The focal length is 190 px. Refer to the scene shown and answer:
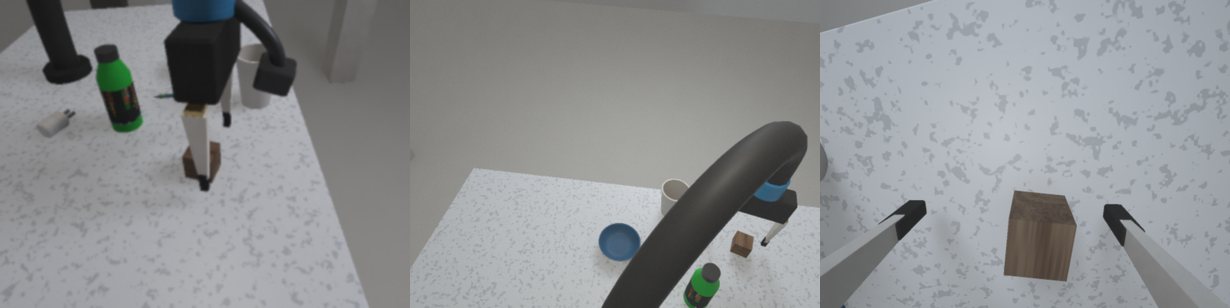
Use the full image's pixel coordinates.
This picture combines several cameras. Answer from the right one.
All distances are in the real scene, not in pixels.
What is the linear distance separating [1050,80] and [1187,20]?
82 millimetres

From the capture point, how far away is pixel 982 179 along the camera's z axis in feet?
0.428

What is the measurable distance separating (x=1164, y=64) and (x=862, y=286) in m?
0.271

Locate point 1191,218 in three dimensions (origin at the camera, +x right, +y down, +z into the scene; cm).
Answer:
(11.8, 4.5, 13.3)

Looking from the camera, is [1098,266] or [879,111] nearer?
[879,111]

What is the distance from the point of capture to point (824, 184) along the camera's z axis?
13.4 centimetres

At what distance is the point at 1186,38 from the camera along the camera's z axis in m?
0.108

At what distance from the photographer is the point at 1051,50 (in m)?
0.111

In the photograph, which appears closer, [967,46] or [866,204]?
[967,46]

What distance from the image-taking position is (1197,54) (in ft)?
0.359

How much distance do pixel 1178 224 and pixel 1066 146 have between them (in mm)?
100

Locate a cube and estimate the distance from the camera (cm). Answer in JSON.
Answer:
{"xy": [1039, 236], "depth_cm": 9.9}

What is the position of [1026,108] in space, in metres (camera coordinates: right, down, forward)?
(0.001, -0.029, 0.119)

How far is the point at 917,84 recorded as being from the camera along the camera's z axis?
0.117 metres

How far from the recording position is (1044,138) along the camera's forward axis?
12.3cm

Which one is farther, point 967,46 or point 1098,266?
point 1098,266

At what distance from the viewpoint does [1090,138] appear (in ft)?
0.400

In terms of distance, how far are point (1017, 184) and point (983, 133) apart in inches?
1.62
